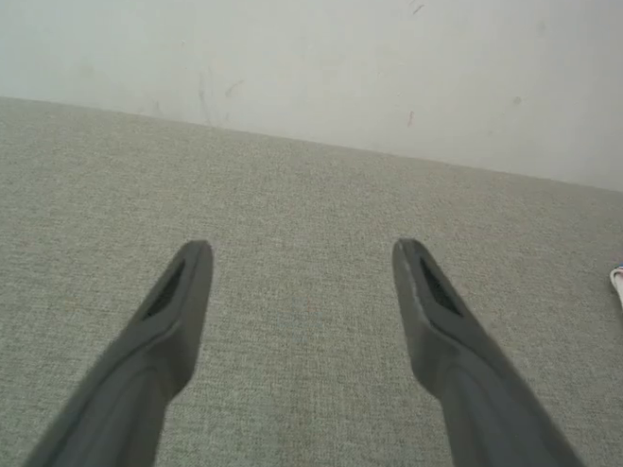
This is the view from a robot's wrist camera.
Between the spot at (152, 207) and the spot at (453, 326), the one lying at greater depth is the spot at (152, 207).
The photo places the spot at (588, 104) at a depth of 57 cm.
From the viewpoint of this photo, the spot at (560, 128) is 59 cm away.
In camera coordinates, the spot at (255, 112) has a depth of 59 cm.
